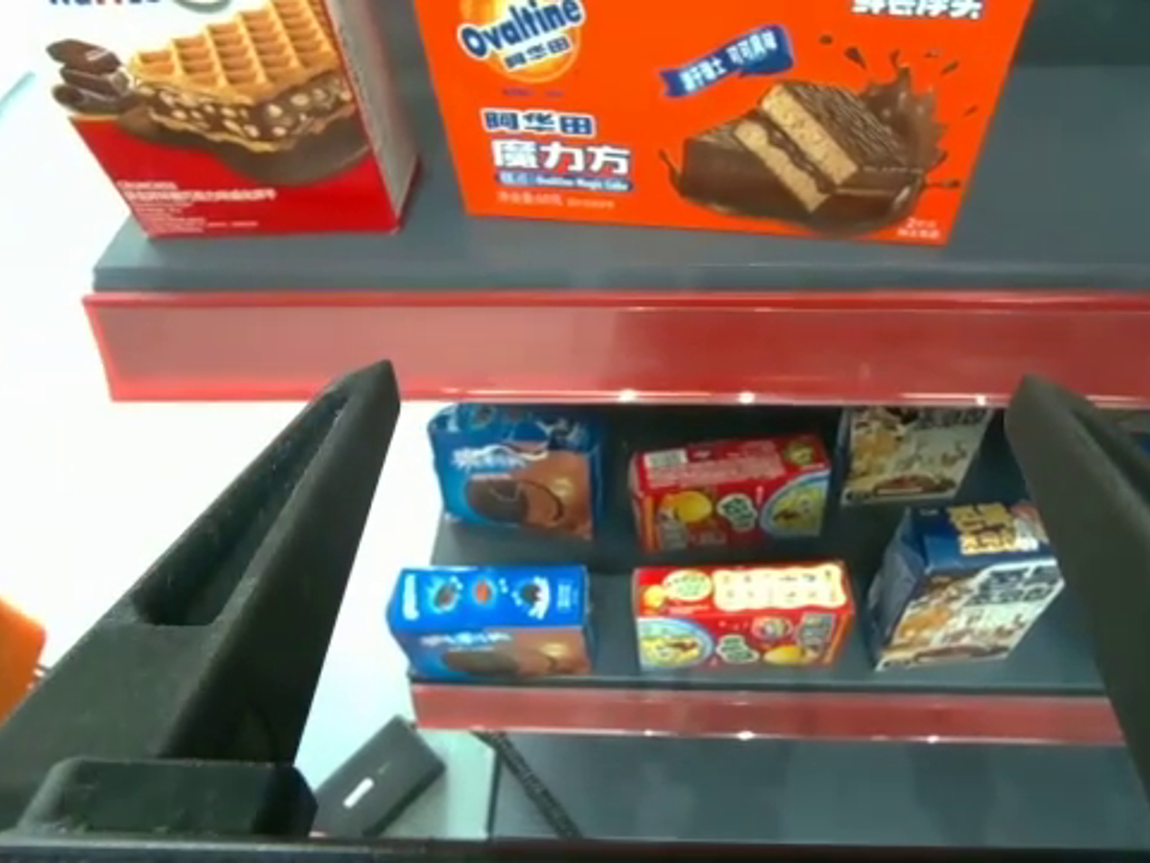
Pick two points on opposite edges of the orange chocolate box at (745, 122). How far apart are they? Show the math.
Physical size ≈ 15.2 cm
Edges: (444, 122), (988, 122)
Apparent size = 988 - 444 = 544 px
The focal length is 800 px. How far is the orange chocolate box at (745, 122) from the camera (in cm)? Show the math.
Distance = focal length · physical size / apparent size = 800 · 15.2 / 544 = 22.4 cm
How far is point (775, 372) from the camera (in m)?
0.25
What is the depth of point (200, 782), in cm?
6.4
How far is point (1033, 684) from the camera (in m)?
0.55
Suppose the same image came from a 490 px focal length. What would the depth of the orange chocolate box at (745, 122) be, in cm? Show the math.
Distance = focal length · physical size / apparent size = 490 · 15.2 / 544 = 13.7 cm
